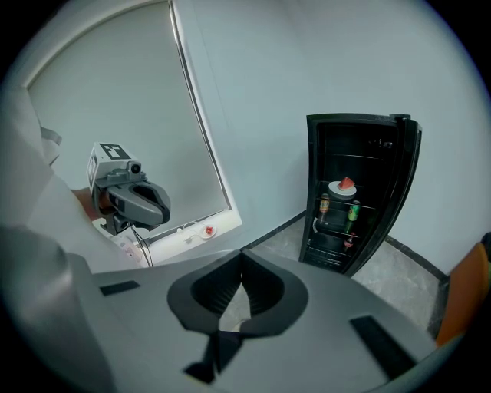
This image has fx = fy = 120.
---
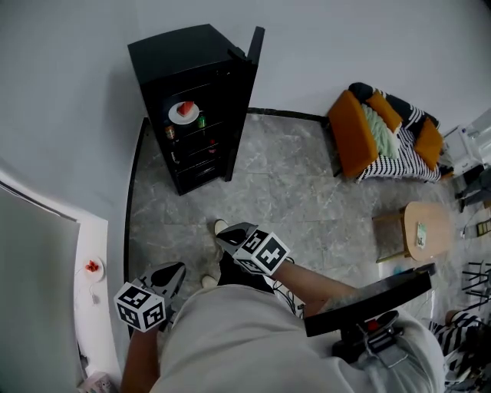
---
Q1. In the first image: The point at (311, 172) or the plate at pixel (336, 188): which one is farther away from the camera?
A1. The more distant is the plate at pixel (336, 188).

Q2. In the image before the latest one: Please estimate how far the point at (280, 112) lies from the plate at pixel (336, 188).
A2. Around 0.652 meters, point to point.

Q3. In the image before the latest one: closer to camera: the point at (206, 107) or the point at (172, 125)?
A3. The point at (206, 107) is closer.

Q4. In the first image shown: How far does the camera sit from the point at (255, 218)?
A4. That's 1.001 meters.

